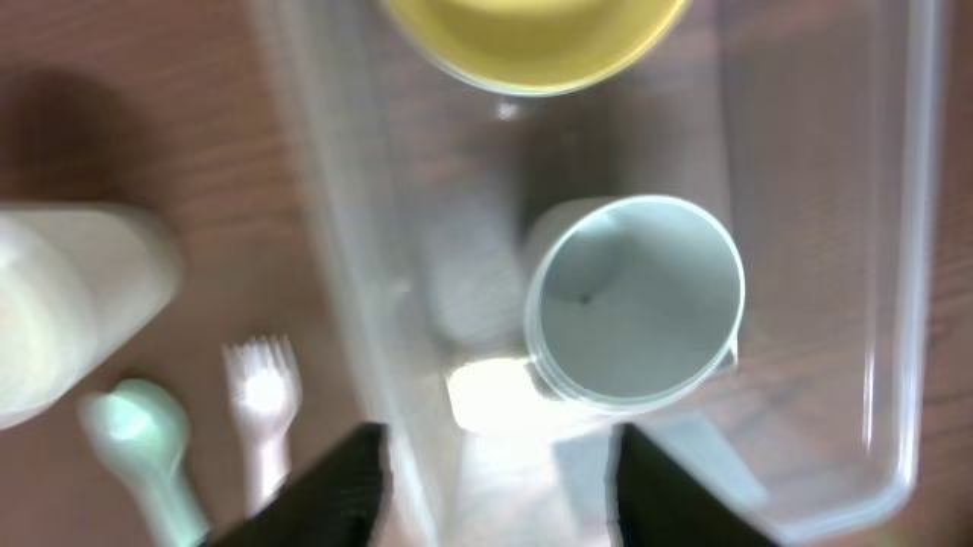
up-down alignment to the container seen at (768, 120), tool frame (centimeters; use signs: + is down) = -3.4
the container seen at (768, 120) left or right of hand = right
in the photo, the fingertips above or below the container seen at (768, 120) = below
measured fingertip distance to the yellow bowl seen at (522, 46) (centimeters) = 16.0
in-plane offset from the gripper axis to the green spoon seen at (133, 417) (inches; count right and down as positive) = -7.2, 4.1
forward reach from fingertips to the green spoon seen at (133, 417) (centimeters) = 12.1
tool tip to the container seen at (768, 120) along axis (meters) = 0.181
